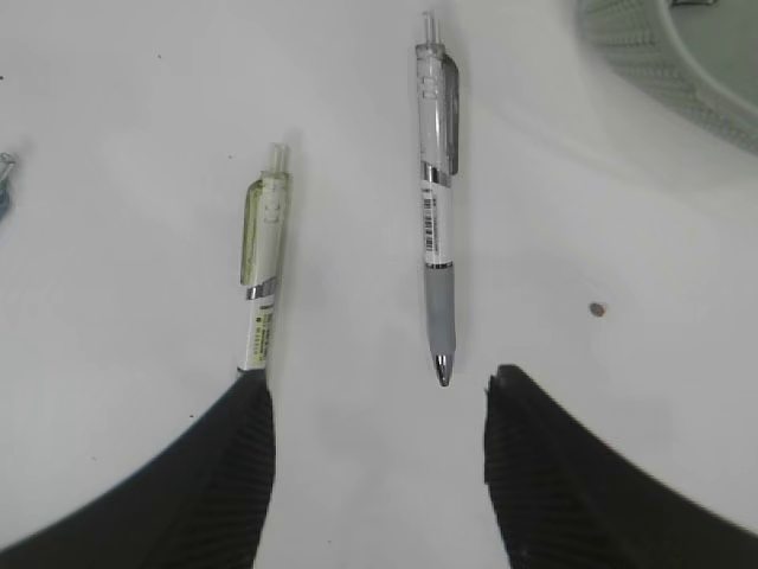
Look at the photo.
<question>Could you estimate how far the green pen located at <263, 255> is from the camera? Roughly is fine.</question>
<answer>About 23cm.</answer>
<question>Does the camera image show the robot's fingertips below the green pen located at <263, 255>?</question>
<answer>Yes.</answer>
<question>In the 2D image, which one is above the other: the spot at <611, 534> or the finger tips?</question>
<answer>The finger tips.</answer>
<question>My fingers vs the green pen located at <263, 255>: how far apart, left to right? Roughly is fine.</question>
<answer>4cm left.</answer>
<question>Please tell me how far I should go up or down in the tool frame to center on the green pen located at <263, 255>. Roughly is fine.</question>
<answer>2cm down.</answer>
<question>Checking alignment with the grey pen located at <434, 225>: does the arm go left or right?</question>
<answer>Right.</answer>
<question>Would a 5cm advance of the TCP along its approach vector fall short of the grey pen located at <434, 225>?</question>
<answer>Yes.</answer>
